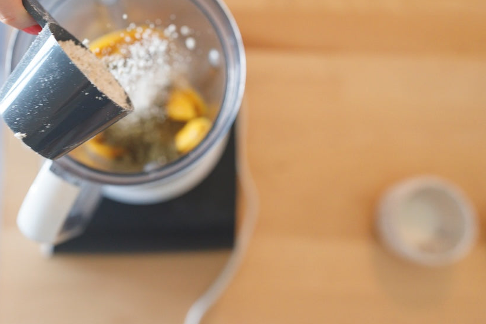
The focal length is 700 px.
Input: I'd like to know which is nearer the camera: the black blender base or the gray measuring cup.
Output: gray measuring cup
